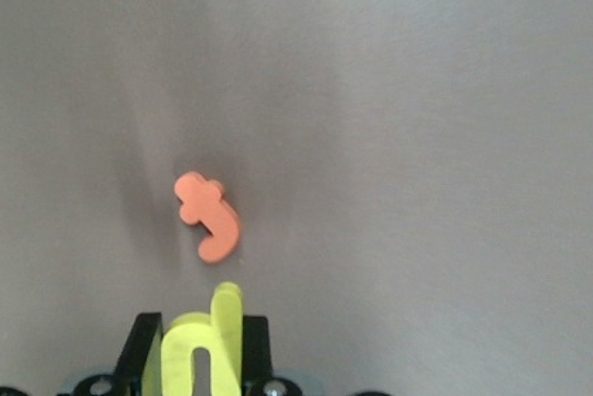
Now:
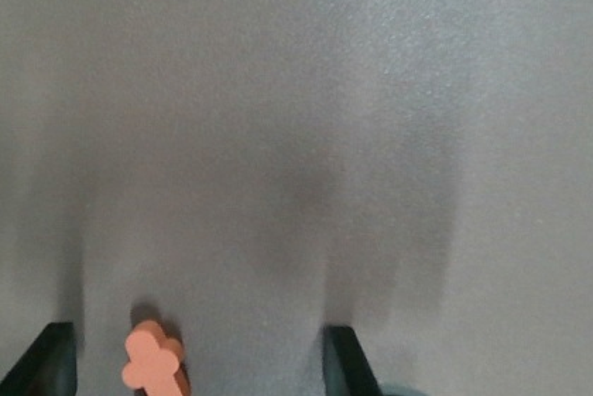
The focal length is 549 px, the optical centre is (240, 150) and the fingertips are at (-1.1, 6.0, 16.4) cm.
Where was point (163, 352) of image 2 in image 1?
[207, 190]
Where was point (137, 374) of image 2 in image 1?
[191, 211]
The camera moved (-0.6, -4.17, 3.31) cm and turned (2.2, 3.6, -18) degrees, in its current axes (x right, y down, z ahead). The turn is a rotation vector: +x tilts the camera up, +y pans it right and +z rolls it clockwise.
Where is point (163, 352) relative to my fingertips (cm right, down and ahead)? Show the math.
In image 1: (207, 190)
Lens distortion: small
With the camera's turn undone = (207, 190) rotated by (-2.2, -3.6, 18) degrees = (158, 194)
Disparity in y = 194 − 352 = -158 px
Pixels from centre = 194 − 150 = 44 px
Depth = (focal length × move down − pixels from centre × move ahead) ÷ disparity = (549 × (-4.17) − 44 × 3.31) ÷ (-158) = (-2289.33 − 145.64) ÷ (-158) = -2434.97 ÷ (-158) = 15.4 cm
Right of the camera = (x − centre x) × depth ÷ focal length = (163 − 240) × 15.4 ÷ 549 = -2.2 cm
Down from the camera = (y − centre y) × depth ÷ focal length = (352 − 150) × 15.4 ÷ 549 = 5.7 cm
Offset = (right, down, depth) − fingertips = (-2.2, 5.7, 15.4) − (-1.1, 6.0, 16.4) = (-1.1, -0.3, -1.0) cm
If I closed now, would that point be between the fingertips? yes
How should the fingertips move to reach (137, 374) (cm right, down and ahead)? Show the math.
In image 1: (191, 211)
Lens distortion: small
With the camera's turn undone = (191, 211) rotated by (-2.2, -3.6, 18) degrees = (136, 209)
Disparity in y = 209 − 374 = -165 px
Pixels from centre = 209 − 150 = 59 px
Depth = (focal length × move down − pixels from centre × move ahead) ÷ disparity = (549 × (-4.17) − 59 × 3.31) ÷ (-165) = (-2289.33 − 195.29) ÷ (-165) = -2484.62 ÷ (-165) = 15.1 cm
Right of the camera = (x − centre x) × depth ÷ focal length = (137 − 240) × 15.1 ÷ 549 = -2.8 cm
Down from the camera = (y − centre y) × depth ÷ focal length = (374 − 150) × 15.1 ÷ 549 = 6.2 cm
Offset = (right, down, depth) − fingertips = (-2.8, 6.2, 15.1) − (-1.1, 6.0, 16.4) = (-1.7, 0.2, -1.3) cm
If I closed now, would that point be between the fingertips? yes
